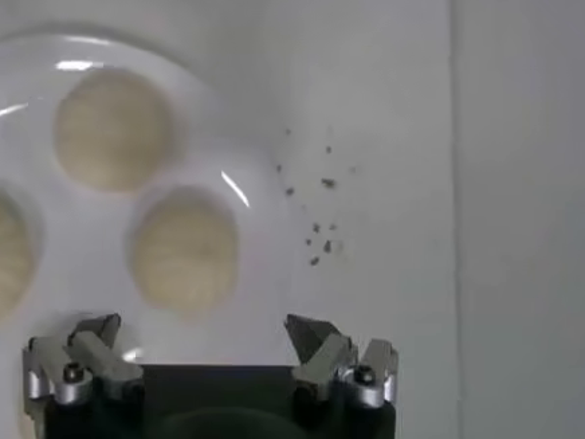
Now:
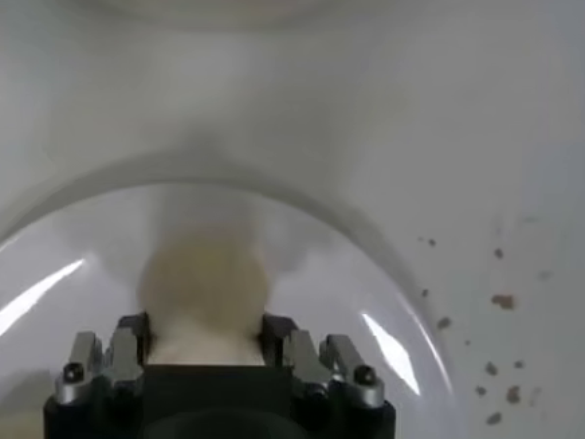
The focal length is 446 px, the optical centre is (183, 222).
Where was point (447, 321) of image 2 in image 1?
[292, 190]
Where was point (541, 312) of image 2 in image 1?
[350, 194]
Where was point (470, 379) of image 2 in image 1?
[302, 233]
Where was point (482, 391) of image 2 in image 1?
[309, 242]
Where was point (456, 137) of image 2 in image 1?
[310, 66]
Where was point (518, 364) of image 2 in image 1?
[333, 226]
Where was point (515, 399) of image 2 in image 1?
[329, 250]
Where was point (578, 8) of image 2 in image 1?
[390, 0]
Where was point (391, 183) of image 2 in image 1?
[263, 87]
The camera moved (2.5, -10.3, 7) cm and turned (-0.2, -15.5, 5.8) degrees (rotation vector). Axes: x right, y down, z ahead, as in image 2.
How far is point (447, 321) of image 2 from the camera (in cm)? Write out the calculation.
Same point in image 1: (292, 190)
Lens distortion: small
With the camera's turn undone = (292, 190) rotated by (0.2, 15.5, -5.8) degrees = (428, 166)
Disparity in y = 166 − 321 = -155 px
Pixels from centre = 166 − 222 = -56 px
Depth = (focal length × move down − pixels from centre × move ahead) / disparity = (446 × (-10.3) − (-56) × 7) / (-155) = (-4593.8 − (-392)) / (-155) = -4201.8 / (-155) = 27.1 cm
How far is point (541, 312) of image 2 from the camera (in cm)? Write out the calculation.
Same point in image 1: (350, 194)
Lens distortion: small
With the camera's turn undone = (350, 194) rotated by (0.2, 15.5, -5.8) degrees = (503, 162)
Disparity in y = 162 − 312 = -150 px
Pixels from centre = 162 − 222 = -60 px
Depth = (focal length × move down − pixels from centre × move ahead) / disparity = (446 × (-10.3) − (-60) × 7) / (-150) = (-4593.8 − (-420)) / (-150) = -4173.8 / (-150) = 27.8 cm
